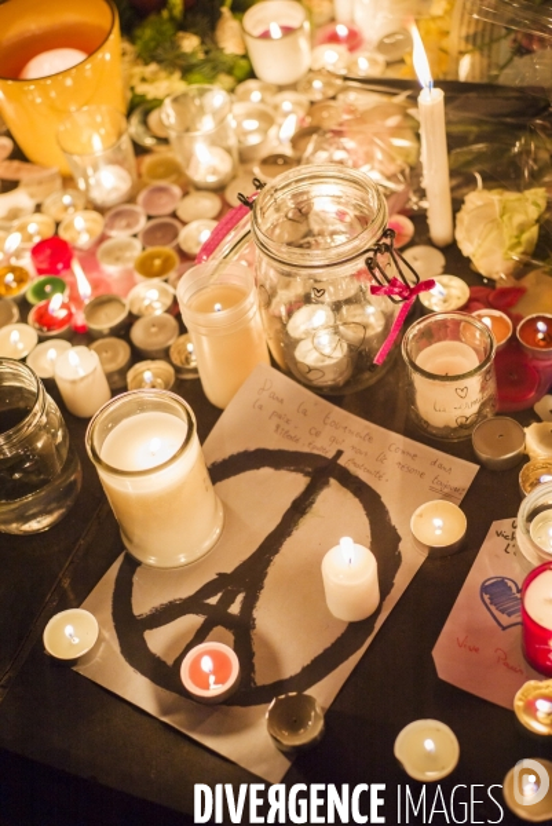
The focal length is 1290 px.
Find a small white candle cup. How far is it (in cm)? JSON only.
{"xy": [156, 477], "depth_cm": 85.6}
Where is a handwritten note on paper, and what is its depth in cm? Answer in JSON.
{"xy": [271, 565], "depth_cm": 90.2}
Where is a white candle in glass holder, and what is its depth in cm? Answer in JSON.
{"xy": [446, 393], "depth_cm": 91.4}
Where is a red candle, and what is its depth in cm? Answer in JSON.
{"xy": [211, 672], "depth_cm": 84.7}
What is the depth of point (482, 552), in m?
0.880
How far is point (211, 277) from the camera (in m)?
0.972
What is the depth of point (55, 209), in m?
1.173
